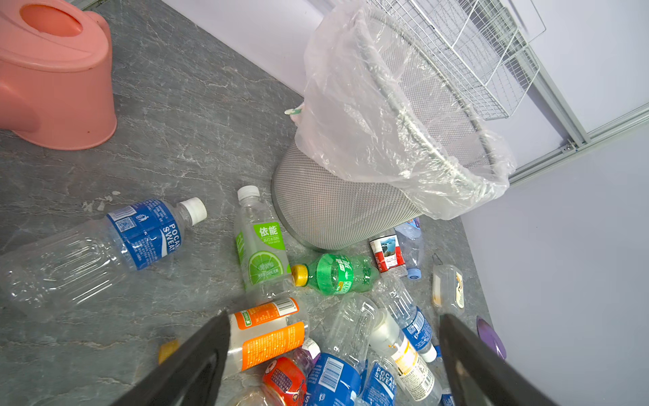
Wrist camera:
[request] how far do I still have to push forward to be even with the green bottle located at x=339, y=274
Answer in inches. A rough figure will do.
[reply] 8 in.
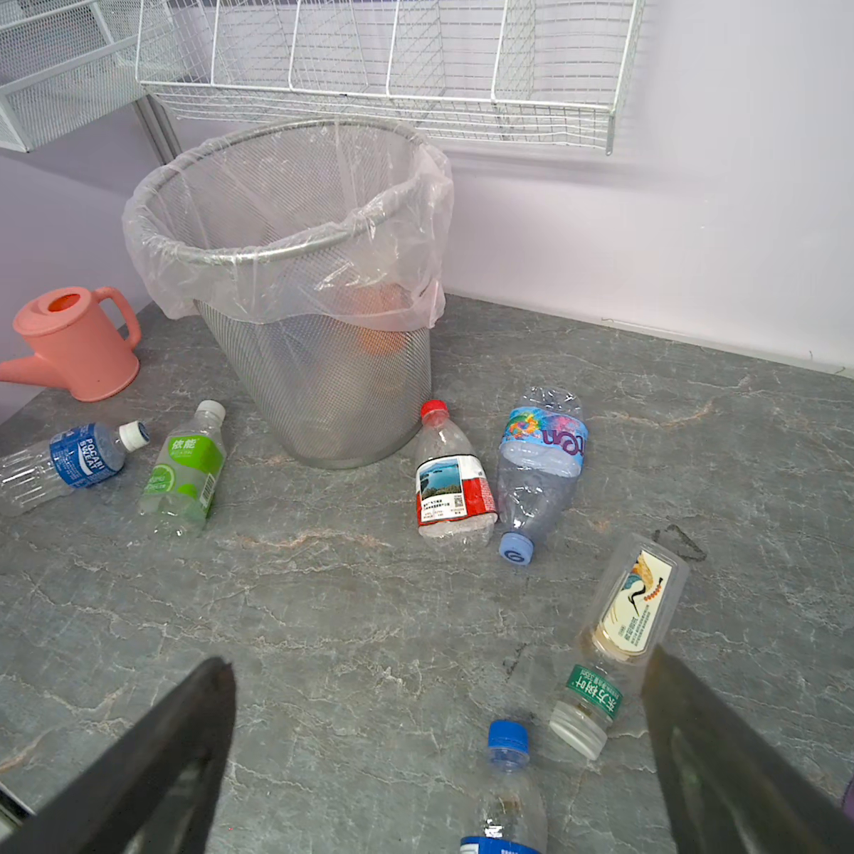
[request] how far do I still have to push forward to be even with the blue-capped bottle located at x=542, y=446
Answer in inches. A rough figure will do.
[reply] 15 in.
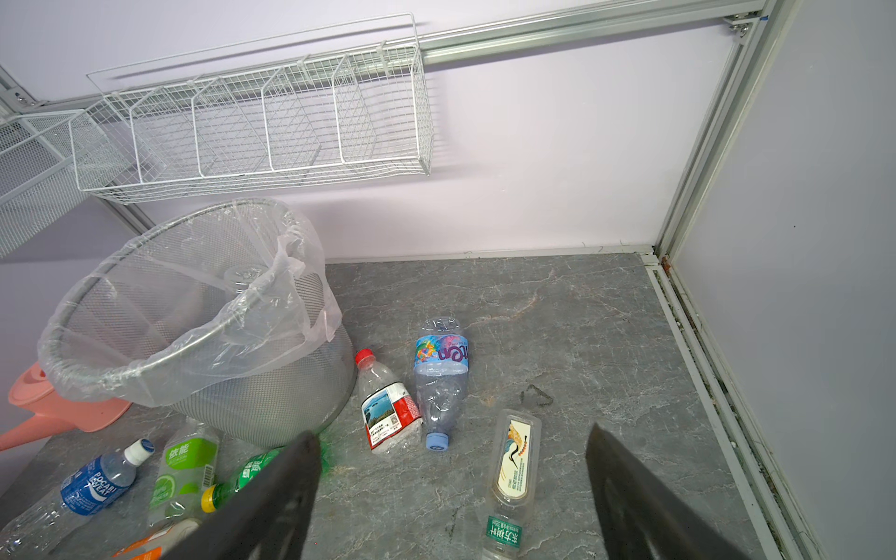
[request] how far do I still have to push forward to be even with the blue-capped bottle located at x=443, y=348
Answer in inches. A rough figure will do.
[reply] 14 in.
